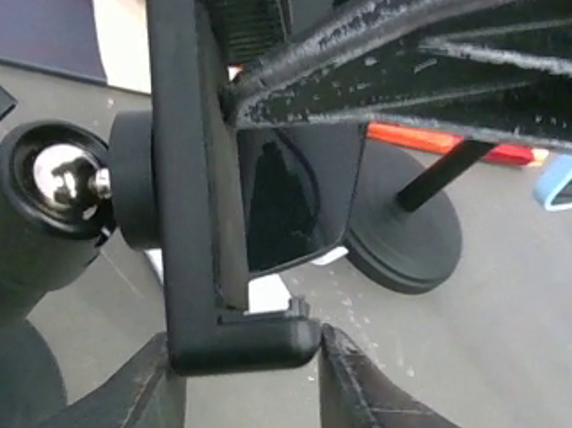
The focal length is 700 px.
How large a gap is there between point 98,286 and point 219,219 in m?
0.23

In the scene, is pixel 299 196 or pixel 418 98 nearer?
pixel 418 98

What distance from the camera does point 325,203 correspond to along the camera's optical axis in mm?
319

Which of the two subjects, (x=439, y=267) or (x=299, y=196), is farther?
(x=439, y=267)

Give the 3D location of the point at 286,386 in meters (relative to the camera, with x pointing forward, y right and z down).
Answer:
(0.353, 0.000, 0.089)

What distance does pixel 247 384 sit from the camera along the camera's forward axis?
34.0 cm

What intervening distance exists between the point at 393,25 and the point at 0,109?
3.20 inches

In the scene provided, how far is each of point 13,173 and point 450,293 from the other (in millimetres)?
382

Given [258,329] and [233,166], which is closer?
[258,329]

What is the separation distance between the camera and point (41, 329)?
0.972 feet

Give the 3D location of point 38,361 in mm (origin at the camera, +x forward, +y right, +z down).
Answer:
(271, -100, 59)

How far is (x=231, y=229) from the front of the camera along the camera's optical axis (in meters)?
0.12

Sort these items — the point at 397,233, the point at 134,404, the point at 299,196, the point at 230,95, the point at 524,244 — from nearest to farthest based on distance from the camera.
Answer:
the point at 134,404, the point at 230,95, the point at 299,196, the point at 397,233, the point at 524,244

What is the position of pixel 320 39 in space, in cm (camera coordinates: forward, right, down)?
(11.9, 0.6, -2.9)

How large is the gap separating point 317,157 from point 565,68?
177 mm

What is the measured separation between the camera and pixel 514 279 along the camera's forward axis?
1.695 feet

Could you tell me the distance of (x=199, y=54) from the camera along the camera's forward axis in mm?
117

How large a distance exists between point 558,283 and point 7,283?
19.22 inches

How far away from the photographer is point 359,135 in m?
0.32

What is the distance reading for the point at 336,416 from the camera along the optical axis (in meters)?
0.12

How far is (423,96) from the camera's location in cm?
14.1

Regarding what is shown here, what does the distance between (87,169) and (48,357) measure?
0.17 m

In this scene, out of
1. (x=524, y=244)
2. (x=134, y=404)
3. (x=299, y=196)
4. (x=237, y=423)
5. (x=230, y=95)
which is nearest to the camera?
(x=134, y=404)
